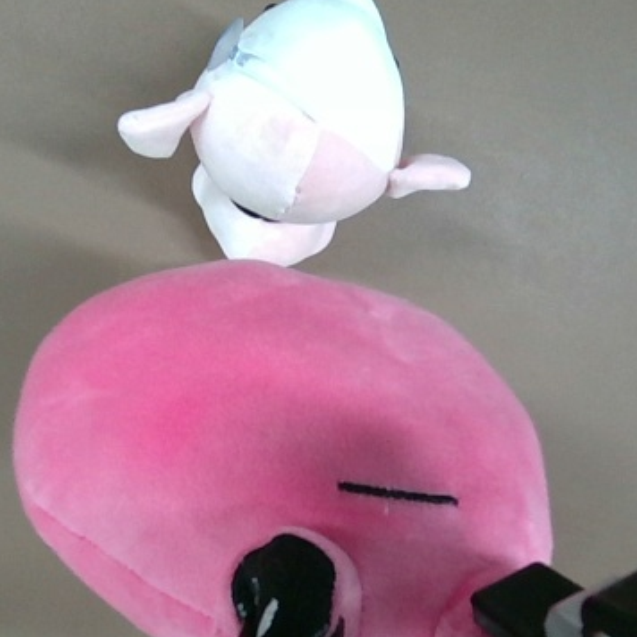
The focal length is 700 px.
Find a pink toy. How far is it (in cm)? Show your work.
Pixel: (219, 407)
Endpoints: (19, 404), (549, 549)
Size in pixels = sqrt((549 - 19)^2 + (549 - 404)^2) = 549 px
Physical size: about 14.6 cm
Depth = focal length * physical size / size in pixels = 700 * 14.6 / 549 = 18.6 cm
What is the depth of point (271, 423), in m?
0.17
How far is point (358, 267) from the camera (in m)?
0.49
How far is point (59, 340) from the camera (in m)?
0.19
